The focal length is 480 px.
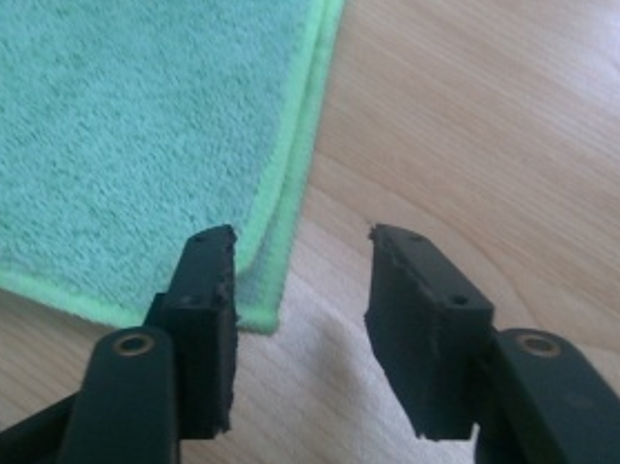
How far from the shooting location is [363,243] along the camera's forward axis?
14.7 centimetres

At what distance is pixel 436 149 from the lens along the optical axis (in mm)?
164

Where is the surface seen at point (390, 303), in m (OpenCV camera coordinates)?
(0.015, 0.013, 0.093)

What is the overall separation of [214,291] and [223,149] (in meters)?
0.09

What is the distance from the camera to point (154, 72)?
160mm

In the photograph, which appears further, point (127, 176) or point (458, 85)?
point (458, 85)

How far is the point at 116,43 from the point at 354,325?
0.409 ft

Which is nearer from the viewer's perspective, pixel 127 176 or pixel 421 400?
pixel 421 400

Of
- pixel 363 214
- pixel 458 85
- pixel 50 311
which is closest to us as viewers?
pixel 50 311

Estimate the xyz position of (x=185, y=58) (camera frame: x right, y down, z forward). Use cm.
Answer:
(-4.3, -6.0, 16.4)

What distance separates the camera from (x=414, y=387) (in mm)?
83

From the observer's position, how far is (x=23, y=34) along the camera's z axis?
0.15 m

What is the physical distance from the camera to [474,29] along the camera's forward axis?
0.19m

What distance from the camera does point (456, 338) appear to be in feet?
0.24

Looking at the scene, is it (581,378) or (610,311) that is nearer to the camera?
(581,378)

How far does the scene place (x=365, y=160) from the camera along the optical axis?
15.9cm

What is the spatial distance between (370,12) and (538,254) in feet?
0.36

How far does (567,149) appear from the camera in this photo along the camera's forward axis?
0.17 m

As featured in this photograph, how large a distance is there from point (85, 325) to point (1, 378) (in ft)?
0.08

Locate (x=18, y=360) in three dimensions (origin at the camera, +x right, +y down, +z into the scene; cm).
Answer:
(-7.8, 3.4, 12.1)

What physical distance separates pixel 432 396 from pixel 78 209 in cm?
10.9

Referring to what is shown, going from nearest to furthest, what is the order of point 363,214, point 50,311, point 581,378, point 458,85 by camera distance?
point 581,378, point 50,311, point 363,214, point 458,85

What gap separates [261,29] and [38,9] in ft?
0.26
